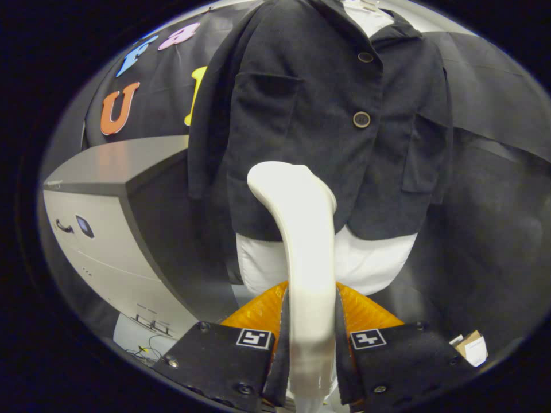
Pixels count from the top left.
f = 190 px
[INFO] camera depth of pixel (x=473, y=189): 30 centimeters.
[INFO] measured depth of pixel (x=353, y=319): 8 centimeters.
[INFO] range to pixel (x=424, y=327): 4 centimeters.
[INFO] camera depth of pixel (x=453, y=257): 36 centimeters.
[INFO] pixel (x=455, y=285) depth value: 32 centimeters.
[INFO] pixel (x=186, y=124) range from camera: 61 centimeters.
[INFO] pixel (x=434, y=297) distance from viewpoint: 40 centimeters.
